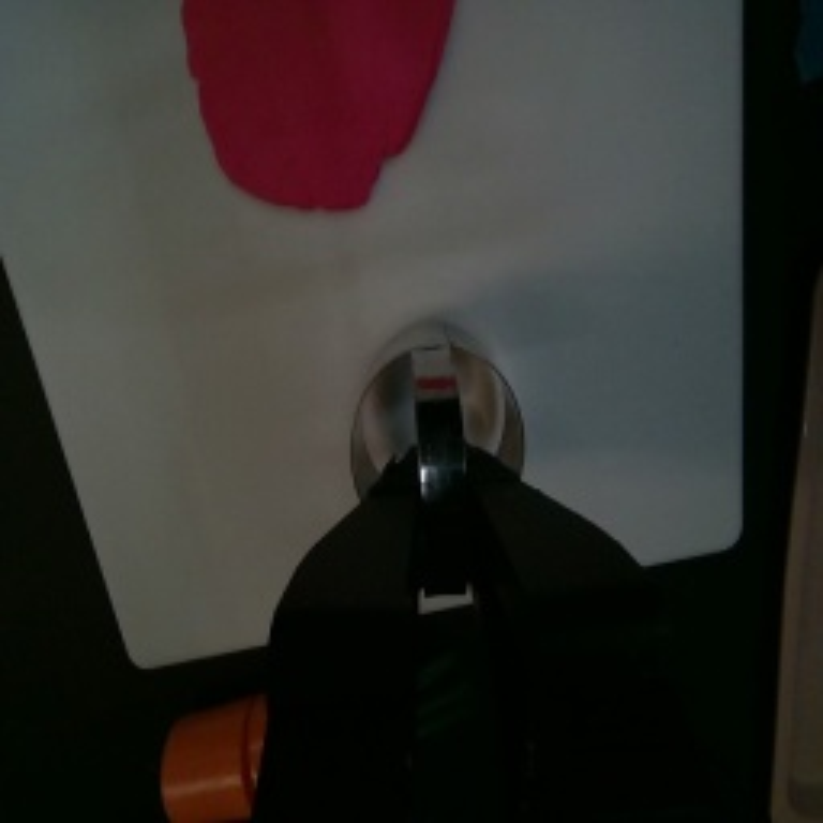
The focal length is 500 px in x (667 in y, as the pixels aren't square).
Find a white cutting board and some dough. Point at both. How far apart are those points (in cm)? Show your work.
White cutting board: pixel (596, 194), depth ≈ 18.8 cm
Dough: pixel (316, 98), depth ≈ 18.1 cm
Offset in the image plane ≈ 10.7 cm
Depth offset = 18.8 - 18.1 = 0.7 cm
Distance = √(offset in the image plane² + depth offset²) = √(10.7² + 0.7²) = 10.7 cm
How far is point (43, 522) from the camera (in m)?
0.222
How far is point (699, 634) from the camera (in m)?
0.226
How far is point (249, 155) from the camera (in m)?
0.186
